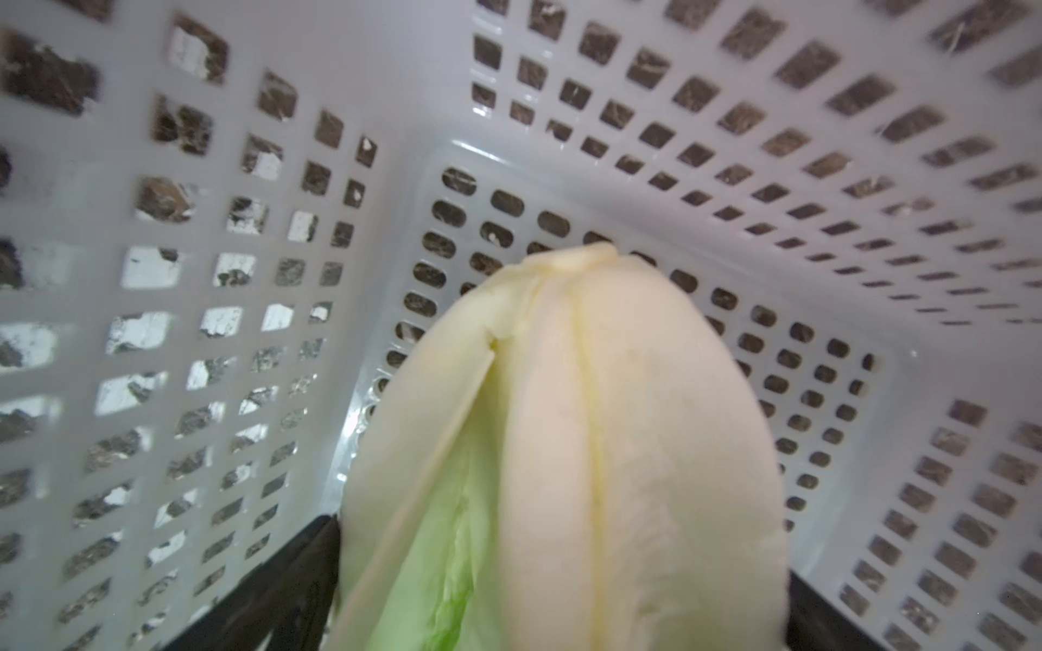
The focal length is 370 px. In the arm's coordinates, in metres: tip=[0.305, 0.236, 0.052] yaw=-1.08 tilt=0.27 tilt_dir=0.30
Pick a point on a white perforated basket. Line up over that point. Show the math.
White perforated basket: at (733, 113)
Spot straight below the gripper: (508, 447)
Error right in the picture ≈ 0.043 m
Error up in the picture ≈ 0.093 m
Picture right, in the arm's axes = (cos(yaw), sin(yaw)) = (cos(-1.08), sin(-1.08)) = (0.471, -0.882)
Picture up, in the arm's axes = (-sin(yaw), cos(yaw)) = (0.882, 0.471)
Move = error right × picture right + error up × picture up = 0.043 × (0.471, -0.882) + 0.093 × (0.882, 0.471) = (0.102, 0.006) m
Target = tip + move = (0.305, 0.236) + (0.102, 0.006) = (0.407, 0.242) m
Distance to move = √(0.102² + 0.006²) = 0.102 m
Lined up already (within 0.02 m)? 0.102 ≥ 0.02, so no
